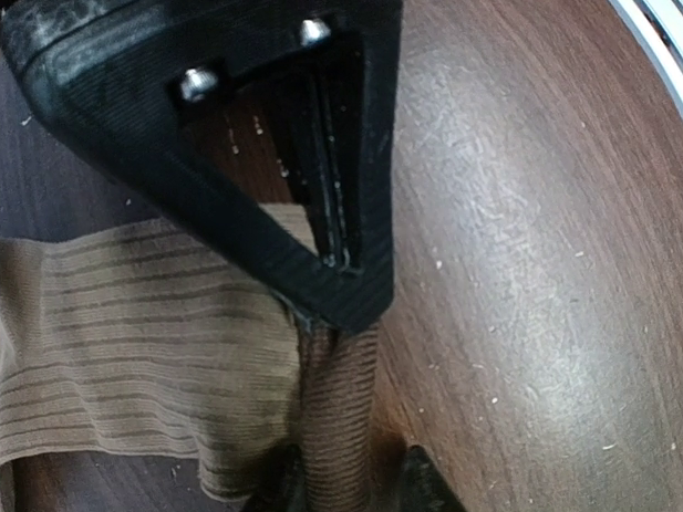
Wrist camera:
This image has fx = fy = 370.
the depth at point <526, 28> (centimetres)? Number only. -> 10.2
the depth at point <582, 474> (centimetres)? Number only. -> 8.9
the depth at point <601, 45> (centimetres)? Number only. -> 9.9
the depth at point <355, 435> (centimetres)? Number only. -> 8.5
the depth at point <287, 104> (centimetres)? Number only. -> 8.7
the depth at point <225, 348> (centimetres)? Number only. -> 9.5
